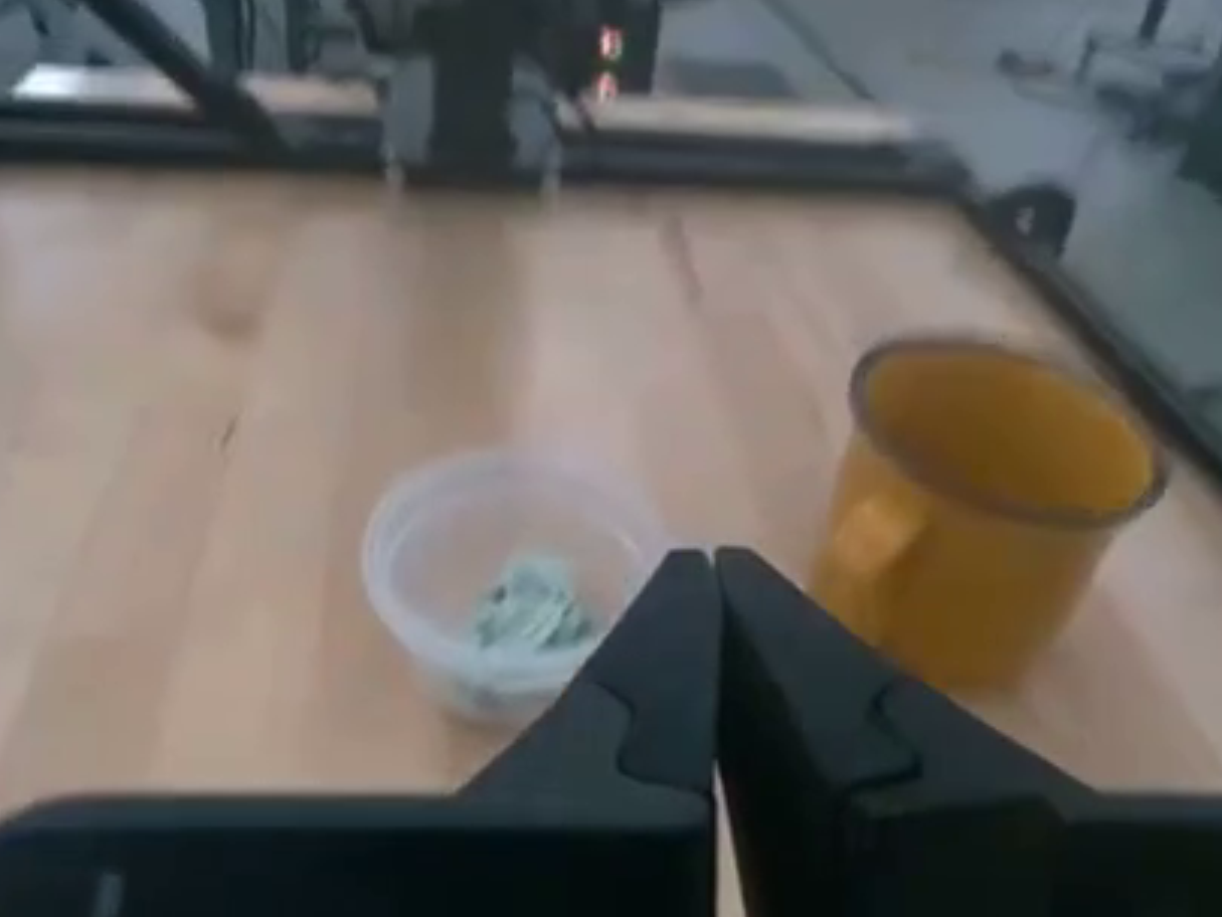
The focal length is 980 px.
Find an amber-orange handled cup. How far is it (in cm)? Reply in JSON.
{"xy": [1003, 466], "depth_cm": 40.5}
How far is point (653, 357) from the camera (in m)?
0.537
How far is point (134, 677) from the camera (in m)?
0.335
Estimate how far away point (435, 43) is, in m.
0.476
